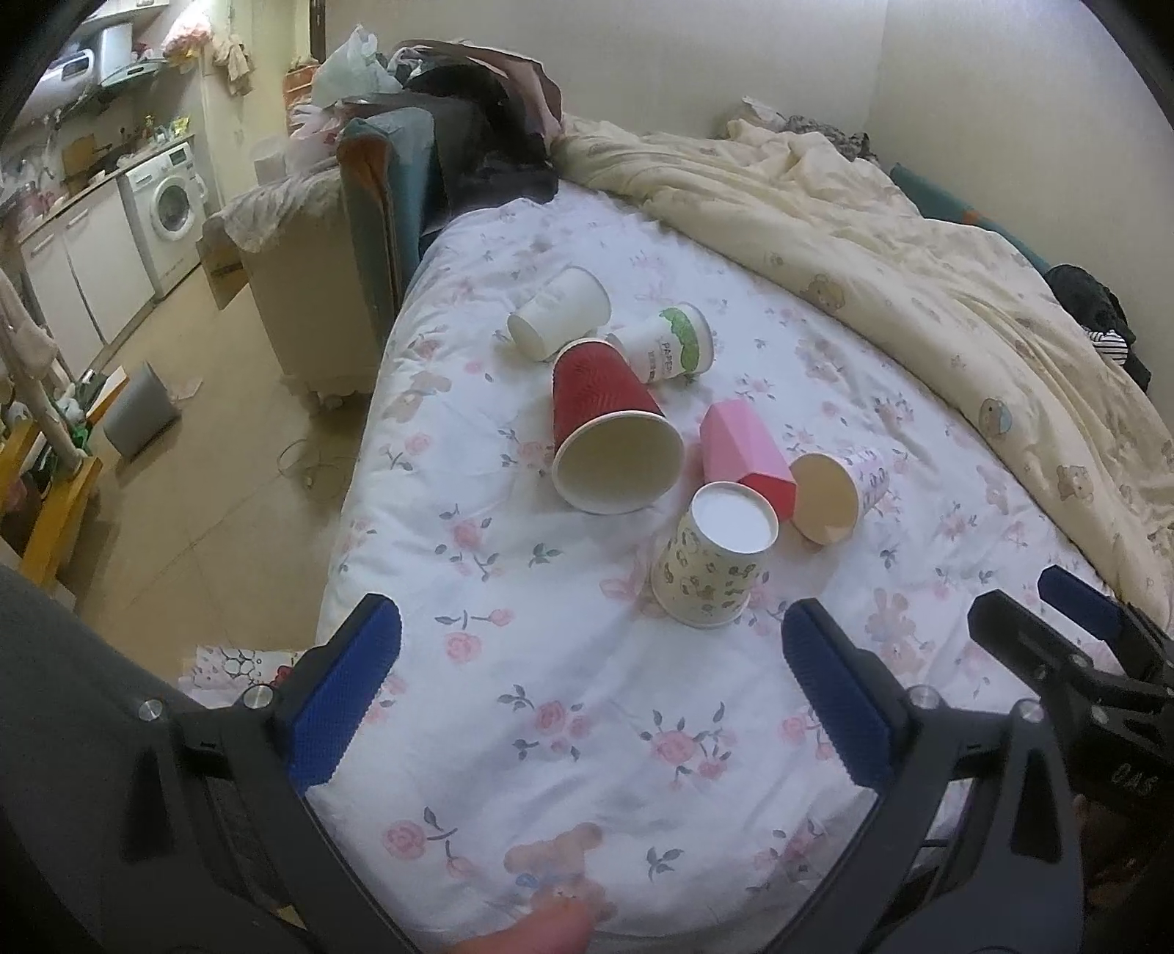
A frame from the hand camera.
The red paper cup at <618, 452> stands 8.1 cm high.
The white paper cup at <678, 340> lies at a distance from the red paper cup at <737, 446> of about 12.8 cm.
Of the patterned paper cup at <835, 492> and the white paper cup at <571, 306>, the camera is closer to the patterned paper cup.
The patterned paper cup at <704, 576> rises 6.4 cm from the bed.
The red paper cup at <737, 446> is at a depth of 30.4 cm.
